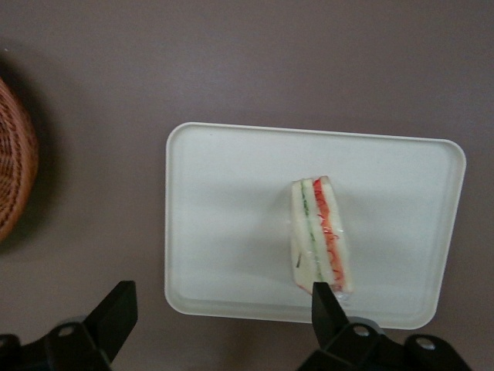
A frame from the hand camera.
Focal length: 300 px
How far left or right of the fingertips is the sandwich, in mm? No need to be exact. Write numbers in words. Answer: Right: ninety-four millimetres.
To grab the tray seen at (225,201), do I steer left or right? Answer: Left.
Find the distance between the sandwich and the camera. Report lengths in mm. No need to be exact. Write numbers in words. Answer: Three hundred thirty-nine millimetres.
